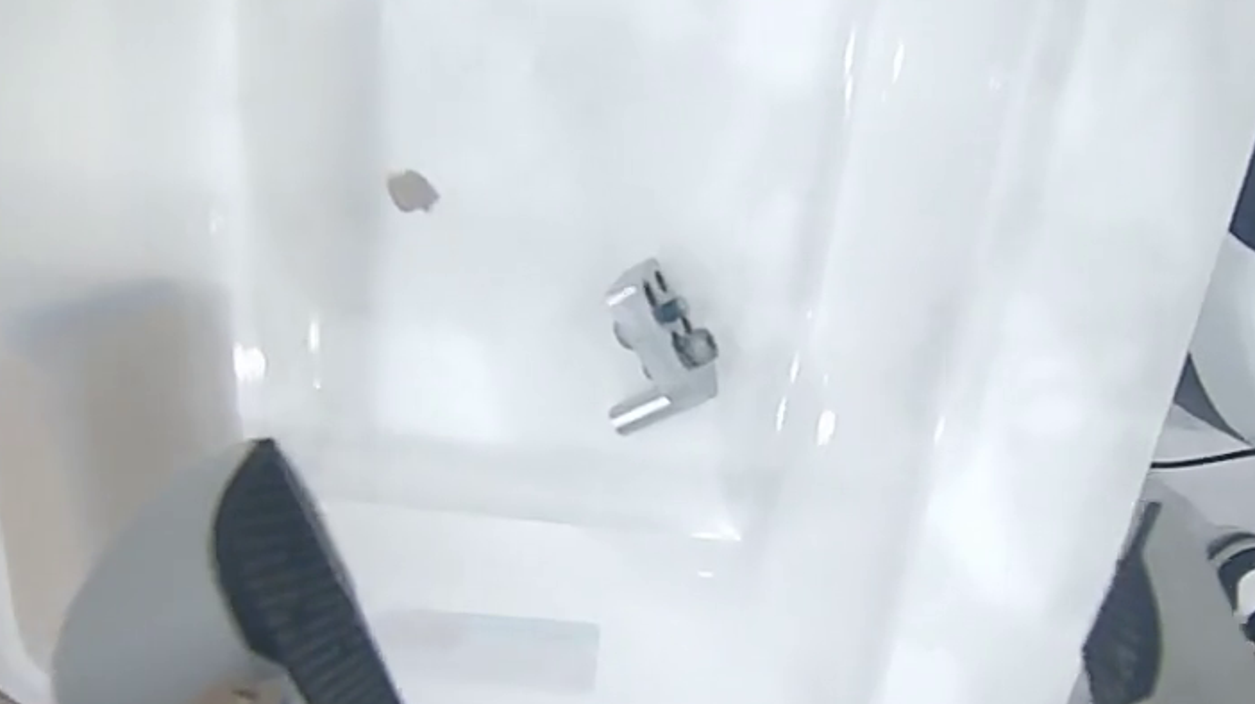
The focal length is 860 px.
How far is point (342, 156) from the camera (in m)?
0.232
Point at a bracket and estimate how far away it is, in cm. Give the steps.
Location: (656, 343)
Edges: (661, 270), (663, 418)
Apparent size = √((663 - 661)² + (418 - 270)²) = 148 px
Actual size ≈ 4.4 cm
Distance = focal length · actual size / apparent size = 860 · 4.4 / 148 = 25.6 cm
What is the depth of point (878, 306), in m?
0.257
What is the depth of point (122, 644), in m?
0.087
